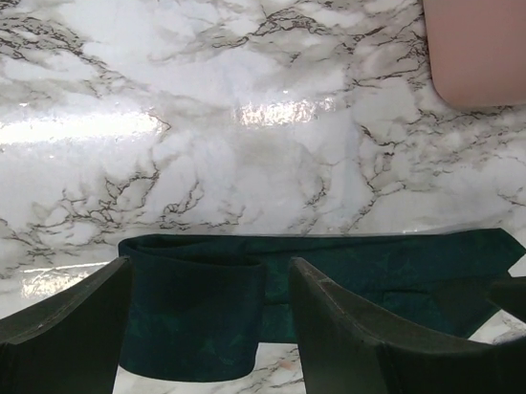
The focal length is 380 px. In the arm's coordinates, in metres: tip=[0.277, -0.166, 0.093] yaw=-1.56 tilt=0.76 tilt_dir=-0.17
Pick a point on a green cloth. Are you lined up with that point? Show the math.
Green cloth: pixel (209, 294)
Spot straight below the gripper: (193, 234)
Offset right in the image ≈ 0.005 m
Offset up in the image ≈ -0.022 m
Image right, in the arm's axes = (cos(yaw), sin(yaw)) = (cos(-1.56), sin(-1.56)) = (0.011, -1.000)
Image up, in the arm's axes = (-sin(yaw), cos(yaw)) = (1.000, 0.011)
Move = offset right * image right + offset up * image up = 0.005 * (0.011, -1.000) + (-0.022) * (1.000, 0.011) = (-0.022, -0.005) m
Goal = tip + move = (0.277, -0.166) + (-0.022, -0.005) = (0.255, -0.171) m
Distance to move = sqrt((-0.022)^2 + (-0.005)^2) = 0.023 m
Lined up (within 0.02 m)? 0.023 >= 0.02, so no
